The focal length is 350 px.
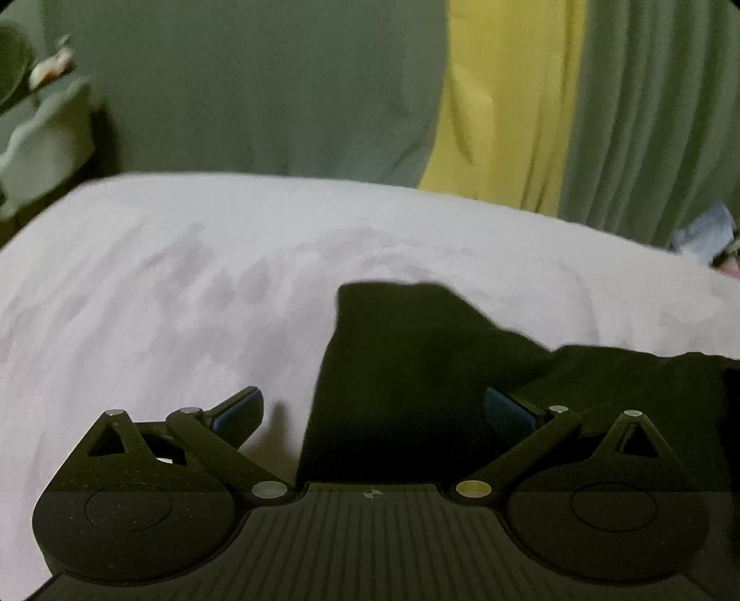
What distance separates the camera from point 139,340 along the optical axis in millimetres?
206

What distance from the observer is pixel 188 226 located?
0.291 meters

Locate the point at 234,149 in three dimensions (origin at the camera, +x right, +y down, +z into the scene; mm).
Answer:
(-471, -507, 986)

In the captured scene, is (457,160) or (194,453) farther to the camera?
(457,160)

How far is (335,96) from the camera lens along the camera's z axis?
796 millimetres

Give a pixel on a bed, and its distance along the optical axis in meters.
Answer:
[139,287], 0.238 meters

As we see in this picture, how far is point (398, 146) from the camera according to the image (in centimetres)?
84.7

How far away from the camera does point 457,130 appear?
2.516ft

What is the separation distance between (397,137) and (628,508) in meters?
0.915

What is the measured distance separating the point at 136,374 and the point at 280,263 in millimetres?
137

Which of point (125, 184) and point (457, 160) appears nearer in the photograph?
point (125, 184)

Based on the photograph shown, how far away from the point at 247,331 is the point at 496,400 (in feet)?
0.523

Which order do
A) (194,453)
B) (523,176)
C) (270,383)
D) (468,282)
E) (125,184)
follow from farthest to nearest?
(523,176) > (125,184) > (468,282) > (270,383) > (194,453)

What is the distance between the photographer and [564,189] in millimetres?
921

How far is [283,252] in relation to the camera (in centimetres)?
26.8

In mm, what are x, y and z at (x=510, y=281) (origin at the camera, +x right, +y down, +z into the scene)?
(101, -17, 251)

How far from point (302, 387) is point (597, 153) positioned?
1.040 metres

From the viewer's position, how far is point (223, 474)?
6.5 centimetres

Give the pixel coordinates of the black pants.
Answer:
(393, 370)
